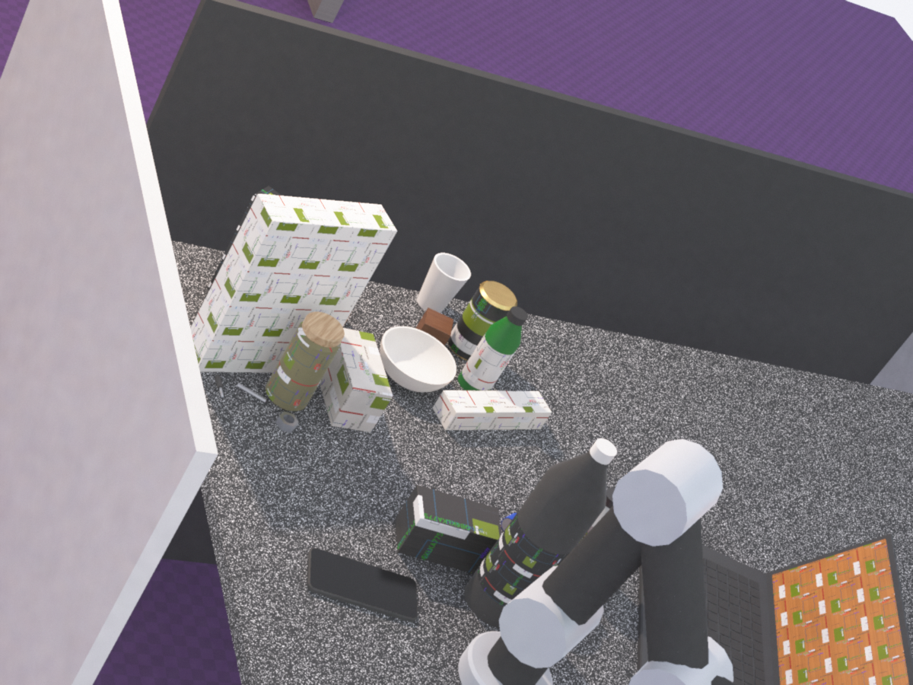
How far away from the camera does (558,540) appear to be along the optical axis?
2.165m

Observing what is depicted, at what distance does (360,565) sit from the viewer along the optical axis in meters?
2.216

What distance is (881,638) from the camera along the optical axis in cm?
239.1

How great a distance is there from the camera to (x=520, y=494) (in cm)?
250.0

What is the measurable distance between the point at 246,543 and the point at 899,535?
1270mm

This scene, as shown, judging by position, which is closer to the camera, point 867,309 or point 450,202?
point 450,202

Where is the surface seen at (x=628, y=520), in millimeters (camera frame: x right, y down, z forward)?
(197, 205, 1946)

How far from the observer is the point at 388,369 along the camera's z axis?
253.0 centimetres

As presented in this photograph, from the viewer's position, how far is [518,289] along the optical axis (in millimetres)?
3112

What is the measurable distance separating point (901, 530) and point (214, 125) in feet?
4.432

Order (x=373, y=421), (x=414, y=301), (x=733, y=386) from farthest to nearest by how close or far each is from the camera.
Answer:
1. (x=733, y=386)
2. (x=414, y=301)
3. (x=373, y=421)

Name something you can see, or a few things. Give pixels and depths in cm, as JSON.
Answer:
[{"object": "box", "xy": [287, 278], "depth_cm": 230.7}, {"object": "nut", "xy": [287, 422], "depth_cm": 237.6}]

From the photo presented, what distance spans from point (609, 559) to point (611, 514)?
0.053m

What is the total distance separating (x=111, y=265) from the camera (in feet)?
5.720

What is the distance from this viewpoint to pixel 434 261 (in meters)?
2.703

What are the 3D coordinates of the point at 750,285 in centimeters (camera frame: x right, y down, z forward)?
(56.7, -11.1, 326.8)

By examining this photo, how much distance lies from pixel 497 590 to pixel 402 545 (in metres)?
0.143
